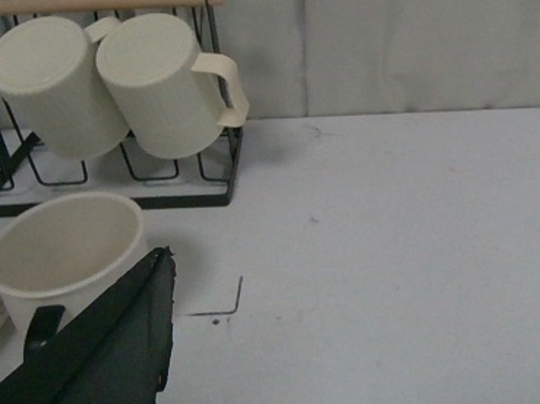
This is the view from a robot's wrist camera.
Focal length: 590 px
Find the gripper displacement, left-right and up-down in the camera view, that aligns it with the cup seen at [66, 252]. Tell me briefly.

It needs 20.1 centimeters to the left and 21.5 centimeters down.

